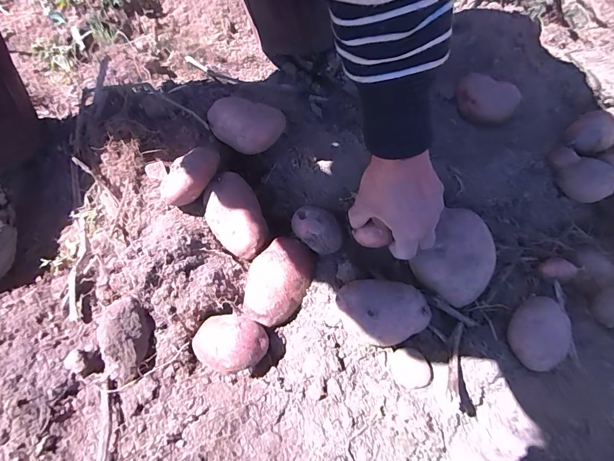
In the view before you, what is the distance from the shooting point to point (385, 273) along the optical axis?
413 millimetres

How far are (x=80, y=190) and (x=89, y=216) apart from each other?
4.0cm

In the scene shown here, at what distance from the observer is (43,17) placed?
1.940 feet

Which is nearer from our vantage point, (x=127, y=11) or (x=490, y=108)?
(x=490, y=108)

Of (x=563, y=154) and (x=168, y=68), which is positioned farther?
(x=168, y=68)

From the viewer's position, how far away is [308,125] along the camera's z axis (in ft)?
1.522

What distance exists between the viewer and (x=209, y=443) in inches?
12.29

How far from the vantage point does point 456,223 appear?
1.253 feet

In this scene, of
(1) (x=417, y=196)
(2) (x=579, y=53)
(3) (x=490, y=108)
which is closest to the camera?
(1) (x=417, y=196)

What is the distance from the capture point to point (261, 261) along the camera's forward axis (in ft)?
1.281

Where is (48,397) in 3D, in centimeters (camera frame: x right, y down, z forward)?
(-22.6, 14.4, 32.9)

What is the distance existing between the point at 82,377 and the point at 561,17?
83.7cm

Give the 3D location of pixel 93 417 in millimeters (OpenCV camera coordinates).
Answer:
(-191, 165, 339)

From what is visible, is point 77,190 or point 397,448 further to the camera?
point 77,190

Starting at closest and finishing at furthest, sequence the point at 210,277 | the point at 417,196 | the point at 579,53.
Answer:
1. the point at 417,196
2. the point at 210,277
3. the point at 579,53

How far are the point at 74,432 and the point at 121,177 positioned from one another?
0.815ft

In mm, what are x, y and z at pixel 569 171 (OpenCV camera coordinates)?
(305, -70, 436)

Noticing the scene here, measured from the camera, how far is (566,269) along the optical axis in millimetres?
413

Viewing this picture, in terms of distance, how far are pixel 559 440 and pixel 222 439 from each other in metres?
0.285

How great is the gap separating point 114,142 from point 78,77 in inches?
8.51

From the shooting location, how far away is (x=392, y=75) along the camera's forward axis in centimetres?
24.9

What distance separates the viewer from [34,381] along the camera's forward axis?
32.7 centimetres

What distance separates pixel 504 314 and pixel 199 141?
387 mm
